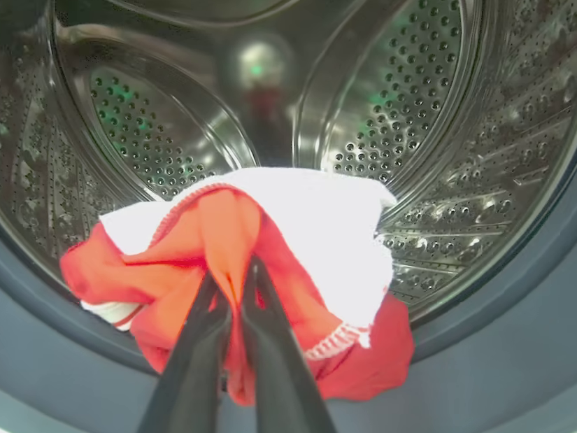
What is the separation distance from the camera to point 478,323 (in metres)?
0.171

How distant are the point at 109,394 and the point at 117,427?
0.017 m

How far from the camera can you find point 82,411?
160mm

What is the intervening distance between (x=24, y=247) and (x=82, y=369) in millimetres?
83

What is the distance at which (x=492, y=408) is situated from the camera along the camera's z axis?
143 millimetres

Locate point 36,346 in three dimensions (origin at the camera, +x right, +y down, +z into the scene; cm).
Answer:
(-13.6, 7.2, 16.5)

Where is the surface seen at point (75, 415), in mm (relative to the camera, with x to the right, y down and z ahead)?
(-107, 102, 156)

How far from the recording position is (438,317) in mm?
191

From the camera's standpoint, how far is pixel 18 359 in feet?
0.502

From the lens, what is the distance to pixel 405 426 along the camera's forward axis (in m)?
0.164

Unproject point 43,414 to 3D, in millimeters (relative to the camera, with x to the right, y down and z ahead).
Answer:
(-118, 97, 147)

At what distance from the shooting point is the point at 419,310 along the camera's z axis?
208 millimetres

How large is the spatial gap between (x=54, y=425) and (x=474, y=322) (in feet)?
0.679

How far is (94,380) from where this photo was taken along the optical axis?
175 millimetres

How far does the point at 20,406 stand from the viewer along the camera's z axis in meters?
0.142
